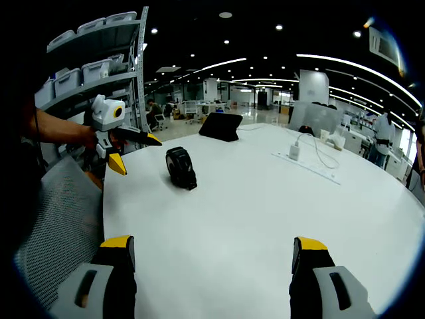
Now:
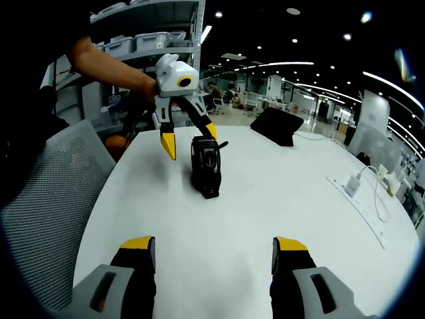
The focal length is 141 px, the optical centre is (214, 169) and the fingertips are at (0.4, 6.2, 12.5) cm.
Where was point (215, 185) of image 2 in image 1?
[192, 179]
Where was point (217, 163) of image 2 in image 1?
[190, 163]
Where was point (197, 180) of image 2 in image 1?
[179, 180]
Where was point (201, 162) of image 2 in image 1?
[179, 165]
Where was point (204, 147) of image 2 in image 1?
[178, 155]
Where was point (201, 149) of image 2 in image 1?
[177, 157]
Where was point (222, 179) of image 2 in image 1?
[194, 176]
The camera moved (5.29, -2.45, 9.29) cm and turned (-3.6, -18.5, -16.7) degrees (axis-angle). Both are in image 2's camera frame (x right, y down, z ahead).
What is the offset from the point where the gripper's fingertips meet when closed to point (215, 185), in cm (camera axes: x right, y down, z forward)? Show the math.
Same point in image 1: (192, 179)
Lens distortion: small
Corrected for the turn = (192, 179) rotated by (3.6, 18.5, 16.7) degrees = (237, 170)
Disparity in x = 237 - 215 = 22 px
Pixels from centre = 237 - 214 = 23 px
Depth = (focal length * move right - pixels from centre * move ahead) / disparity = (141 * 5.29 - 23 * 9.29) / 22 = (745.89 - 213.67) / 22 = 532.22 / 22 = 24.2 cm
Right of the camera = (x - centre x) * depth / focal length = (215 - 214) * 24.2 / 141 = 0.2 cm
Down from the camera = (y - centre y) * depth / focal length = (185 - 169) * 24.2 / 141 = 2.7 cm
From the fingertips = (right, down, depth) - fingertips = (0.2, 2.7, 24.2) - (0.4, 6.2, 12.5) = (-0.2, -3.5, 11.7) cm
Between the fingers? no
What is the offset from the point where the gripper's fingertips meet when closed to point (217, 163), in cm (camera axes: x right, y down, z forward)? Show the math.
Same point in image 1: (190, 163)
Lens distortion: small
Corrected for the turn = (190, 163) rotated by (3.6, 18.5, 16.7) degrees = (239, 154)
Disparity in x = 239 - 217 = 22 px
Pixels from centre = 239 - 214 = 25 px
Depth = (focal length * move right - pixels from centre * move ahead) / disparity = (141 * 5.29 - 25 * 9.29) / 22 = (745.89 - 232.25) / 22 = 513.64 / 22 = 23.3 cm
Right of the camera = (x - centre x) * depth / focal length = (217 - 214) * 23.3 / 141 = 0.5 cm
Down from the camera = (y - centre y) * depth / focal length = (163 - 169) * 23.3 / 141 = -1.0 cm
From the fingertips = (right, down, depth) - fingertips = (0.5, -1.0, 23.3) - (0.4, 6.2, 12.5) = (0.1, -7.2, 10.8) cm
Between the fingers? no
